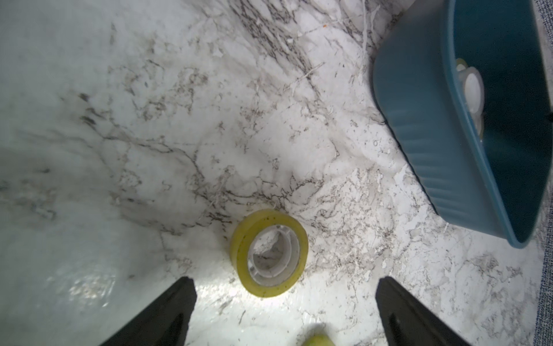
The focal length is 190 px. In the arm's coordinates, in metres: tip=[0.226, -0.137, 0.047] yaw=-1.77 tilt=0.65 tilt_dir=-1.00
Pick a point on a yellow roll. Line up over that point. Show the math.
Yellow roll: pixel (265, 286)
Going straight down, the gripper lands at: (254, 255)
Gap right in the image ≈ 0.001 m
Gap up in the image ≈ -0.011 m
Image right, in the arm's axes = (cos(yaw), sin(yaw)) = (cos(-1.77), sin(-1.77)) = (-0.198, -0.980)
Image up, in the arm's axes = (-sin(yaw), cos(yaw)) = (0.980, -0.198)
Move = gap right × image right + gap up × image up = 0.001 × (-0.198, -0.980) + (-0.011) × (0.980, -0.198) = (-0.011, 0.001) m
Target = tip + move = (0.226, -0.137) + (-0.011, 0.001) = (0.215, -0.136) m
Distance to move = √((-0.011)² + 0.001²) = 0.011 m
Lined up already (within 0.02 m)? 0.011 < 0.02, so yes
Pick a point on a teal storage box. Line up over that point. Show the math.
Teal storage box: pixel (482, 179)
Going straight down, the gripper lands at: (254, 255)
Gap right in the image ≈ 0.157 m
Gap up in the image ≈ 0.046 m
Image right, in the arm's axes = (cos(yaw), sin(yaw)) = (cos(-1.77), sin(-1.77)) = (-0.198, -0.980)
Image up, in the arm's axes = (-sin(yaw), cos(yaw)) = (0.980, -0.198)
Move = gap right × image right + gap up × image up = 0.157 × (-0.198, -0.980) + 0.046 × (0.980, -0.198) = (0.014, -0.163) m
Target = tip + move = (0.226, -0.137) + (0.014, -0.163) = (0.240, -0.300) m
Distance to move = √(0.014² + (-0.163)²) = 0.164 m
Lined up already (within 0.02 m)? 0.164 ≥ 0.02, so no
